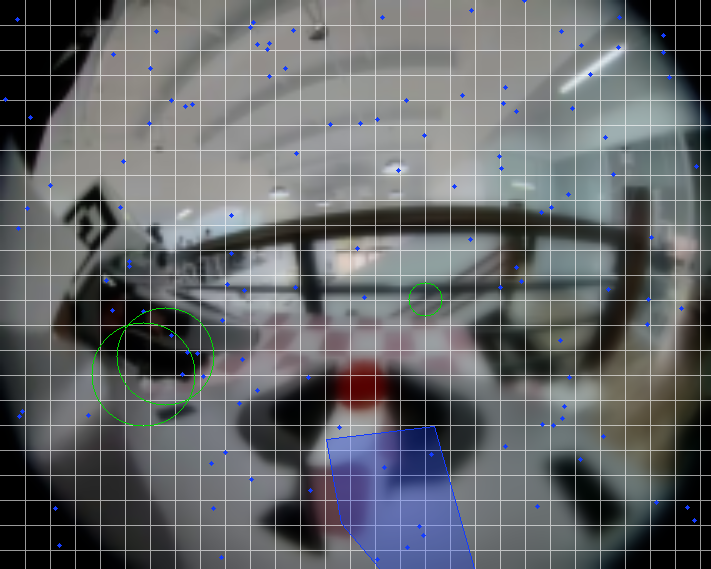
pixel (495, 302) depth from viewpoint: 169 cm.
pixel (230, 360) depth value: 29 cm.
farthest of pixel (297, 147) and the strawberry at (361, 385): Pixel (297, 147).
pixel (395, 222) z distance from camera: 42 cm.
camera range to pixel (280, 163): 419 cm.
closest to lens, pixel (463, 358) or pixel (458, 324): Pixel (463, 358).
